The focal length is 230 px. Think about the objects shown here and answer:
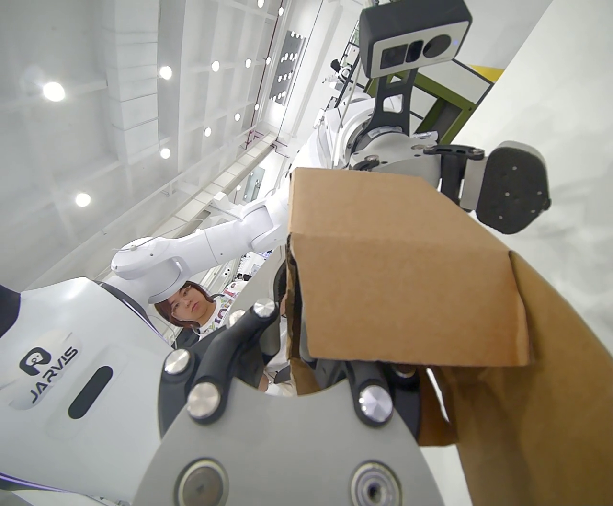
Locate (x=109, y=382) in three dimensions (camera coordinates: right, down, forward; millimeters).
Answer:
(-275, 200, 291)

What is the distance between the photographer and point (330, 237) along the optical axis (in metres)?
0.074

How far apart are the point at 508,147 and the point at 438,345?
137 mm

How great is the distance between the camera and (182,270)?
20.17 inches

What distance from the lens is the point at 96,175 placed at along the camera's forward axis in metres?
3.411

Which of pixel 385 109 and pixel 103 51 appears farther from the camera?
pixel 103 51

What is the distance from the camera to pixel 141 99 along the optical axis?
3592 millimetres

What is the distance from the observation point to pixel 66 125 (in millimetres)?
2874

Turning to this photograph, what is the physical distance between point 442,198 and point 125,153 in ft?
16.503

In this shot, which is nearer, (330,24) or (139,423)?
(139,423)

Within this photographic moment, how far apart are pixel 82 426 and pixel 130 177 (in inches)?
191.22

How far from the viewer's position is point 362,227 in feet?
0.264

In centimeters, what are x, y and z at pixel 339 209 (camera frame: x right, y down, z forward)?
(1.4, -1.2, 9.2)

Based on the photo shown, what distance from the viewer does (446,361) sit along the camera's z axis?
2.42 inches

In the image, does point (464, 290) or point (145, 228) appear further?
point (145, 228)

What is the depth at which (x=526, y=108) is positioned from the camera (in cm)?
27.4

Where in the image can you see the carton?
[399,287]

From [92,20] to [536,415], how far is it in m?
4.723
